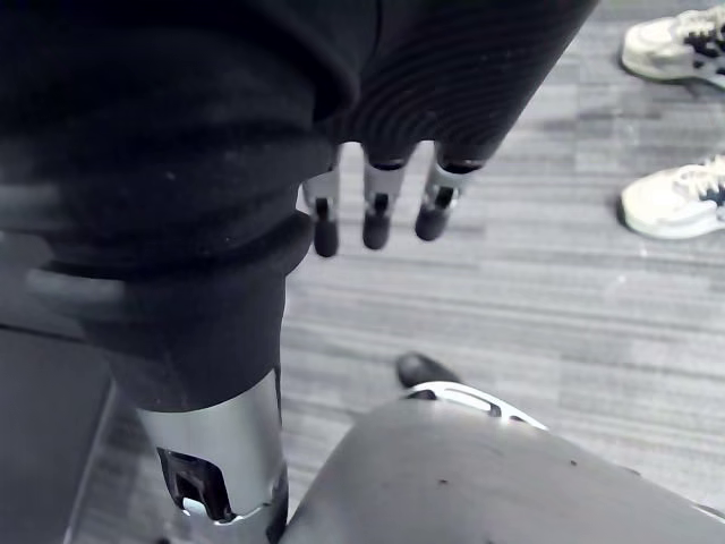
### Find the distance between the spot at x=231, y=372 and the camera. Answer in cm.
around 6.3 cm

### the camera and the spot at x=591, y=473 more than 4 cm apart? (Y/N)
Y

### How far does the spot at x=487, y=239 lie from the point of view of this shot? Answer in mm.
around 629 mm

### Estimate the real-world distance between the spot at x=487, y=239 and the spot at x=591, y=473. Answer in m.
around 0.563 m

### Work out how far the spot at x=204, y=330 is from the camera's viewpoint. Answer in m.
around 0.055 m

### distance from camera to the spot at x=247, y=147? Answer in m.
around 0.044 m

